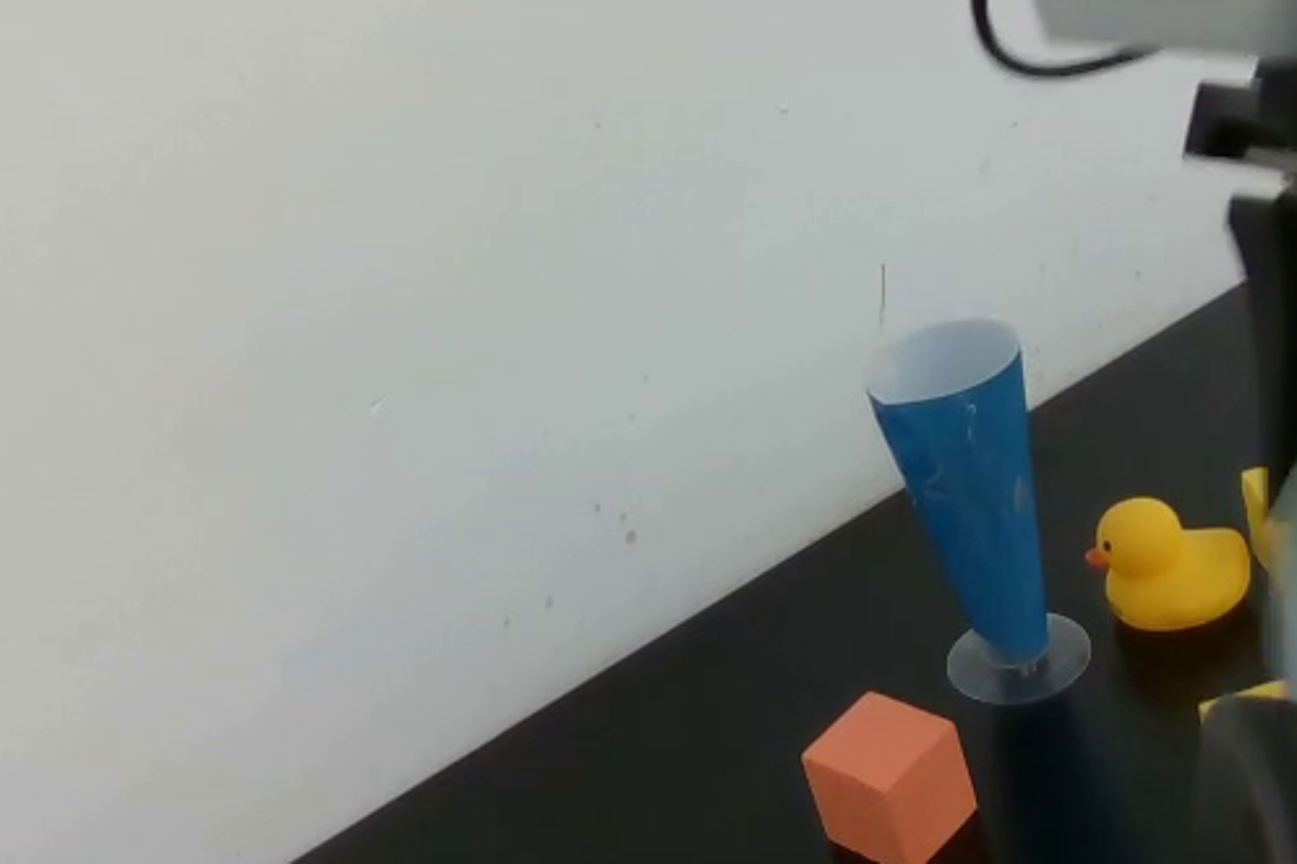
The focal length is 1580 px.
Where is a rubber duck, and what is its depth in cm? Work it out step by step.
Pixel: (1167, 565)
Endpoints: (1098, 546), (1241, 602)
Size in pixels = √((1241 − 1098)² + (602 − 546)²) = 154 px
True size ≈ 5.4 cm
Distance from the camera = focal length × true size / size in pixels = 1580 × 5.4 / 154 = 55.4 cm
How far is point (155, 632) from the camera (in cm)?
57.6
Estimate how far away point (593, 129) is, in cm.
62.5
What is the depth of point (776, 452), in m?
0.71
